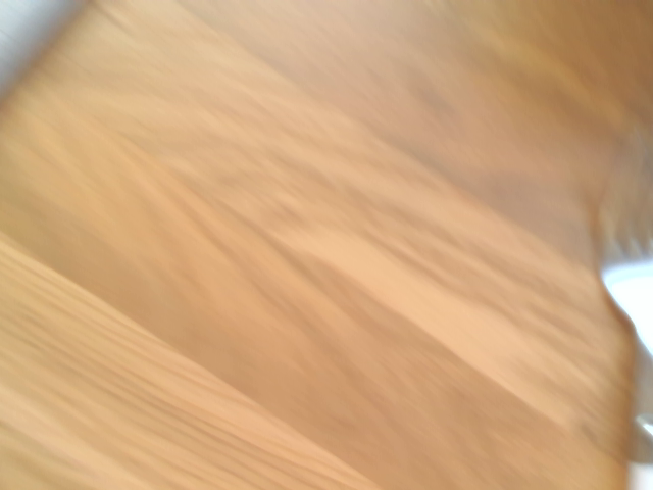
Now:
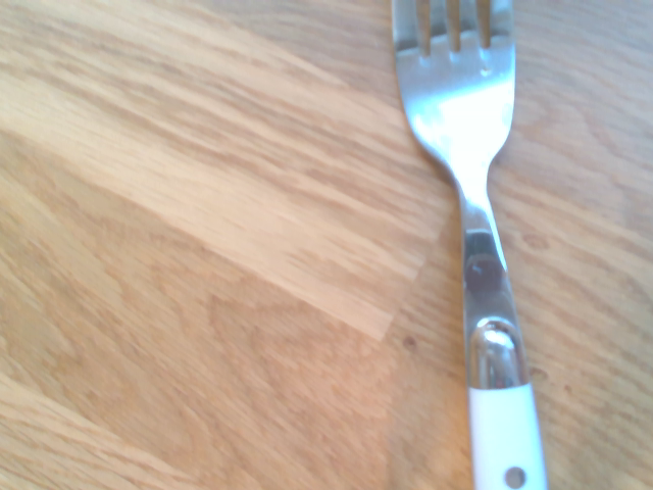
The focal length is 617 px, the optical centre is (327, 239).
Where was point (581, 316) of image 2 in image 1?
out of view
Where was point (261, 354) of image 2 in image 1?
[483, 428]
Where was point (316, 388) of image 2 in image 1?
[518, 455]
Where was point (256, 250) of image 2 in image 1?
[488, 356]
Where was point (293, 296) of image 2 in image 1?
[509, 390]
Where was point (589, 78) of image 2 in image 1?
out of view
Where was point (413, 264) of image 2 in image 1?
[593, 377]
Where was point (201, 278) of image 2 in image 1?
[448, 370]
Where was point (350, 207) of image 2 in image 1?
[555, 334]
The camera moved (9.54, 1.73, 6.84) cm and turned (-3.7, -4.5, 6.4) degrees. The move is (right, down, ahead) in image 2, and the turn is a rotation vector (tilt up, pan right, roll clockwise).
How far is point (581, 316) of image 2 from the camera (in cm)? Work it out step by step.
Same point in image 1: out of view, so can't triangulate
Depth ≈ 14.6 cm
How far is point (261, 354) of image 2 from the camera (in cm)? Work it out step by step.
Same point in image 1: (483, 428)
Lens distortion: small
Corrected for the turn = (483, 428) rotated by (3.7, 4.5, -6.4) degrees = (551, 368)
Shift in x = 551 − 261 = 290 px
Pixels from centre = 551 − 327 = 224 px
Depth = (focal length × move right − pixels from centre × move ahead) ÷ shift = (617 × 9.54 − 224 × 6.84) ÷ 290 = (5886.18 − 1532.16) ÷ 290 = 4354.02 ÷ 290 = 15.0 cm
